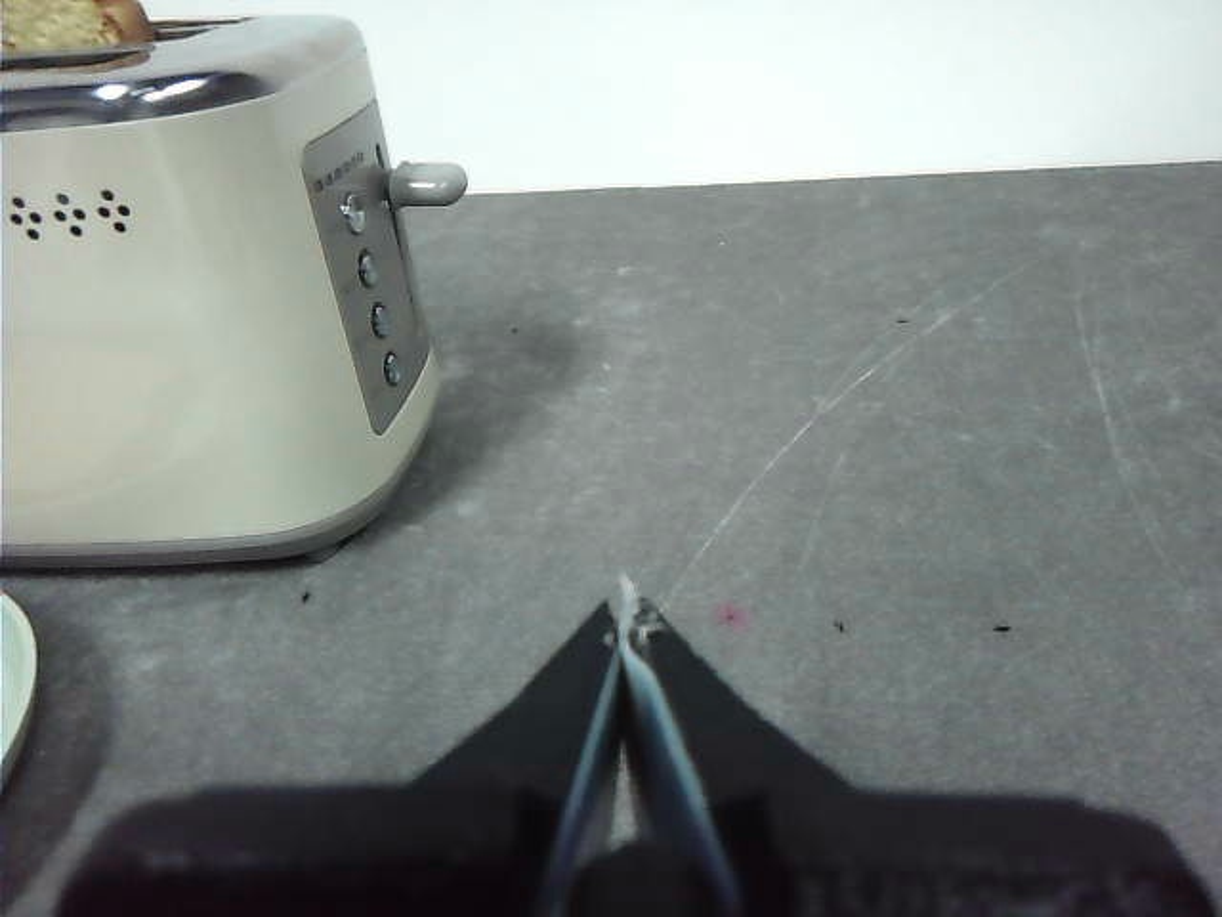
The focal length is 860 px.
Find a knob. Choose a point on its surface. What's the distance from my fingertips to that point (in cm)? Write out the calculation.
Where the fingertips would meet: at (625, 622), depth: about 13.4 cm
Knob: at (417, 182), depth: about 34.1 cm
Ahead = object depth - fingertip depth = 34.1 - 13.4 = 20.7 cm
Right of the fingertips: about -8.2 cm
Down from the fingertips: about -13.4 cm
Straight-line distance = sqrt(ahead^2 + right^2 + down^2) = sqrt(20.7^2 + (-8.2)^2 + (-13.4)^2) = 26.0 cm
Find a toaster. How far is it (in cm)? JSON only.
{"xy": [218, 392], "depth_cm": 29.1}
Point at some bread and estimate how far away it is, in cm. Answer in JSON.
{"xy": [111, 29], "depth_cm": 31.9}
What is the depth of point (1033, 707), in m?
0.263
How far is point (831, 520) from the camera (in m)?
0.345
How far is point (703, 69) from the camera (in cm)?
68.6
